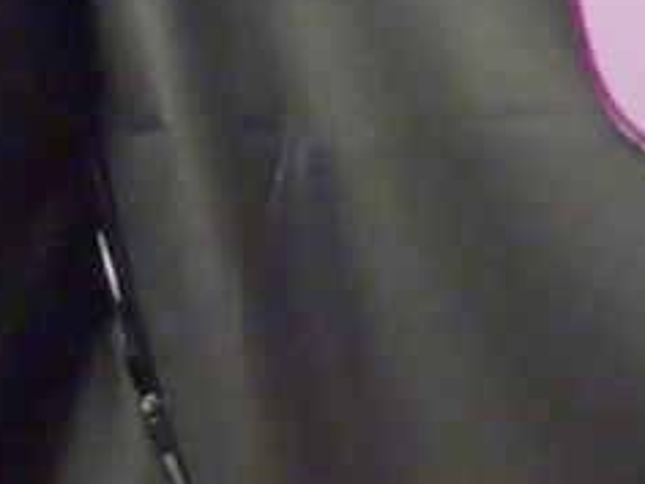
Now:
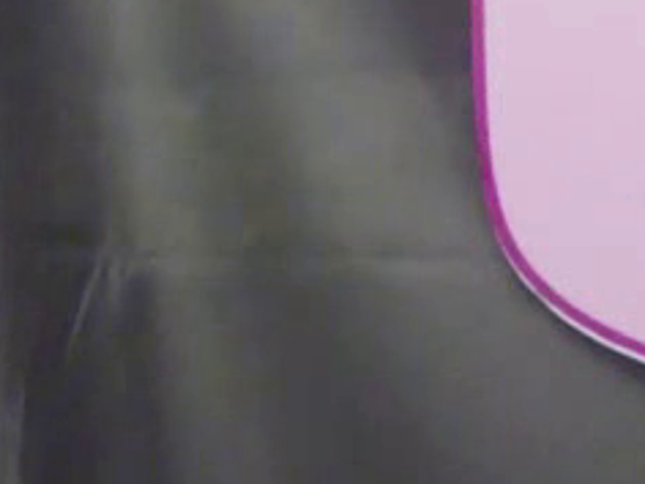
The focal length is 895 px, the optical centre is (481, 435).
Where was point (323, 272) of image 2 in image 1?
[469, 137]
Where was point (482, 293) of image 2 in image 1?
[594, 142]
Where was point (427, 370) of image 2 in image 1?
[558, 209]
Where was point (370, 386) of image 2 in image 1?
[514, 224]
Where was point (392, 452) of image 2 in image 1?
[535, 275]
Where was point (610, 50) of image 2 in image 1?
out of view
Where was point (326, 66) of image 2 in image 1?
out of view
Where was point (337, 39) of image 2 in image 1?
out of view
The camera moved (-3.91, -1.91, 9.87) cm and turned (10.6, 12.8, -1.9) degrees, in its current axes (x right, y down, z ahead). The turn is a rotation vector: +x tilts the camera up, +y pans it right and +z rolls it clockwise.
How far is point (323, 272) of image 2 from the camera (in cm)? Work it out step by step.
Match in image 1: (469, 137)
Lens distortion: too large to triangulate
Depth by eye ≈ 37.2 cm
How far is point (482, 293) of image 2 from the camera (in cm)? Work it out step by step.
Match in image 1: (594, 142)
Lens distortion: too large to triangulate
Depth by eye ≈ 37.2 cm
